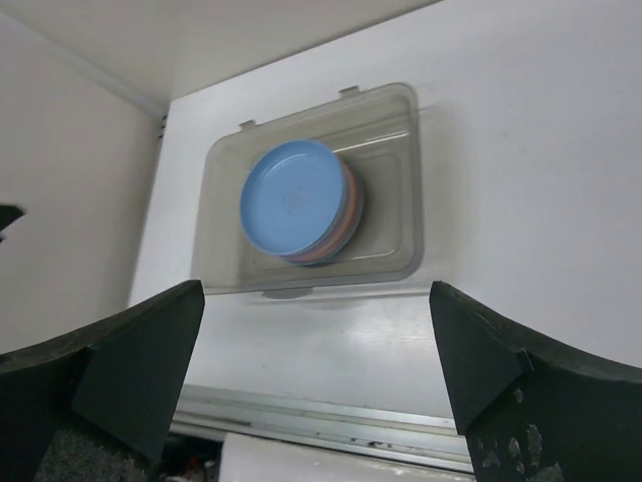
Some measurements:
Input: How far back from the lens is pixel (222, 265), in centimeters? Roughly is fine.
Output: 79 cm
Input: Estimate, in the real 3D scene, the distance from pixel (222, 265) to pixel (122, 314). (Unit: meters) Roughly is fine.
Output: 0.70 m
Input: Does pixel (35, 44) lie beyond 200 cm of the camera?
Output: No
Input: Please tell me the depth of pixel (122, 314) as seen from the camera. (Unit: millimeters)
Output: 107 mm
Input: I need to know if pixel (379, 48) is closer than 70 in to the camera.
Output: Yes
